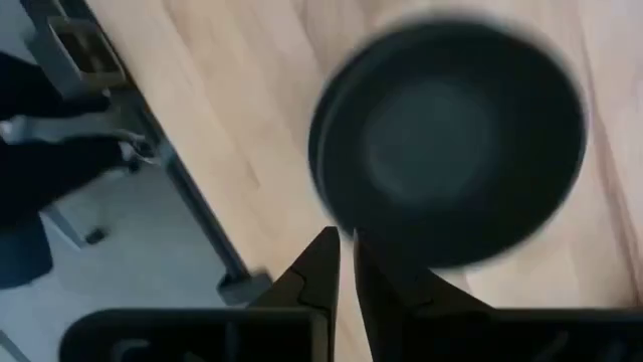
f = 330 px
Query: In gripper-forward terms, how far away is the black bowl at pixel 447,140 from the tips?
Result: 14.1 cm.
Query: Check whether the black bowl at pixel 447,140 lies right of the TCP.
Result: Yes.
